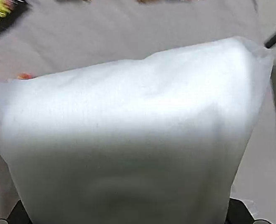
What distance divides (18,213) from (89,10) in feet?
0.833

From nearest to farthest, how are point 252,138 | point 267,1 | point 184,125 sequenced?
1. point 184,125
2. point 252,138
3. point 267,1

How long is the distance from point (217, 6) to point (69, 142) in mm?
267

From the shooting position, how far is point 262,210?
26.0 cm

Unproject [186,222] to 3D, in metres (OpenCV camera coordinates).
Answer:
(0.017, 0.037, 0.080)

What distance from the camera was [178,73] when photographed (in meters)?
0.074

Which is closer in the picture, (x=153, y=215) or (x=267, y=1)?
(x=153, y=215)

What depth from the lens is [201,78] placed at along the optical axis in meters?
0.072

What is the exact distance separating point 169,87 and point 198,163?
0.024 meters

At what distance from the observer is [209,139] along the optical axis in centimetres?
7.0

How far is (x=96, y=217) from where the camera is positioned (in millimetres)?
79

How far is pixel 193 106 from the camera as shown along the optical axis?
0.225 ft

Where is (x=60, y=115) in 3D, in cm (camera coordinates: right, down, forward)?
(-2.2, 0.1, 7.1)

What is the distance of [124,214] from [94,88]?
0.135ft

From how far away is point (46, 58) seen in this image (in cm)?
28.3

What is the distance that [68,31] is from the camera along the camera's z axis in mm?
282

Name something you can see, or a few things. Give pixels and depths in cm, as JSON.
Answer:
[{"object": "white soft pack", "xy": [127, 146], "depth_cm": 7.0}, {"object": "white tablecloth", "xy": [115, 21], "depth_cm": 27.9}]

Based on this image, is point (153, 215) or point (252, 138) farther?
point (252, 138)
